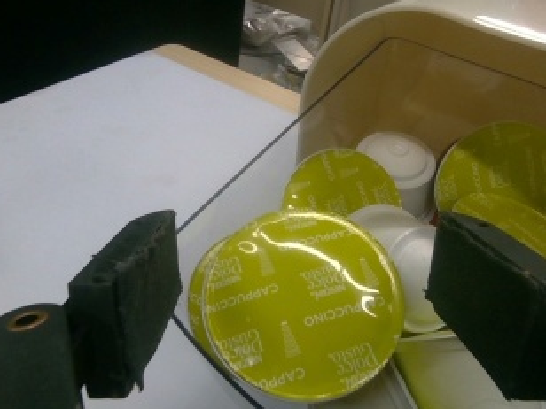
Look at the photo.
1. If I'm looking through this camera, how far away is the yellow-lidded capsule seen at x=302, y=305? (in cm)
Roughly 9.9 centimeters from the viewpoint.
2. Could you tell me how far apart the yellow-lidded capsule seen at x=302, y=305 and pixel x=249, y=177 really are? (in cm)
roughly 27.8 centimeters
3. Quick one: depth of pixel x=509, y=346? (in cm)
Depth: 7.0 centimeters.
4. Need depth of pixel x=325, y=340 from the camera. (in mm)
Its depth is about 95 millimeters.
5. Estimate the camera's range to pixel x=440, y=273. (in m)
Pixel x=440, y=273 sits about 0.090 meters away.
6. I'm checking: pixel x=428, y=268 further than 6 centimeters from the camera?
yes
